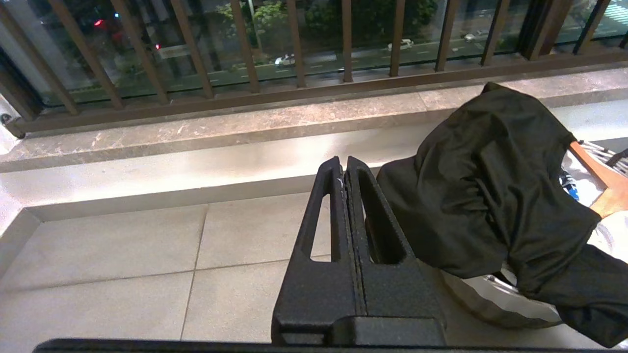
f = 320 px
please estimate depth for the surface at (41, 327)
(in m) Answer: around 0.815 metres
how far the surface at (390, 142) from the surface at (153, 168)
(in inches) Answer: around 27.7 inches
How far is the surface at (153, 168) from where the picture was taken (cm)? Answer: around 94.1 centimetres
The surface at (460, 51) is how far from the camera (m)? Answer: around 0.882 metres
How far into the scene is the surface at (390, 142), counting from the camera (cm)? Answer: around 94.5 centimetres
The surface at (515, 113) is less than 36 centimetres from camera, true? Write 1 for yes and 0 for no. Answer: 0
